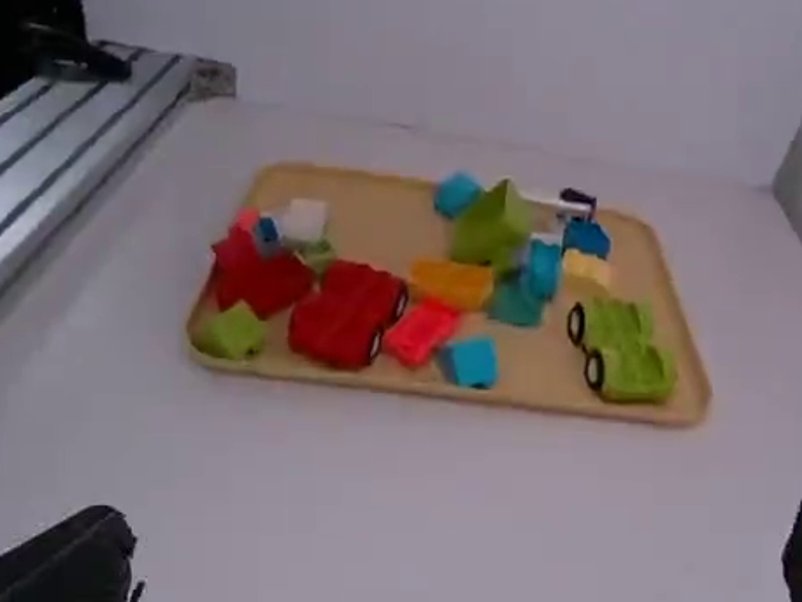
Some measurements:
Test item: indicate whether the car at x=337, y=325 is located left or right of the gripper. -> I'm going with left.
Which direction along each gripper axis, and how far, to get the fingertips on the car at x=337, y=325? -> Shift 8.5 cm to the left, 15.6 cm down and 34.3 cm forward.
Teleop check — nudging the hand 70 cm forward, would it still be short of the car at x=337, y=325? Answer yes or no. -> no
